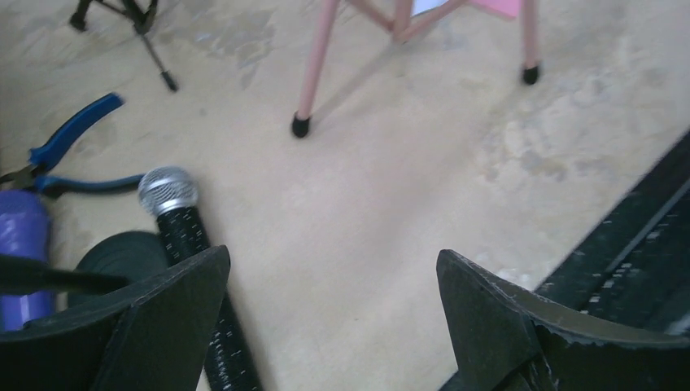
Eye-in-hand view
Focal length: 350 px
### Would tapping the black-silver microphone at (168, 193) from the left move it closer to the middle of the image?
yes

### After img = np.fliplr(img), which side of the black-silver microphone at (168, 193) is the blue-handled pliers at (32, 179) on, left or right?
right

### A crop window starts centred on the image; to bring it closer to the purple microphone at (24, 221), should it slide left or right?
left

### Would the blue-handled pliers at (32, 179) be cut away before the middle if you cropped the photo bit by bit from its right side?
no

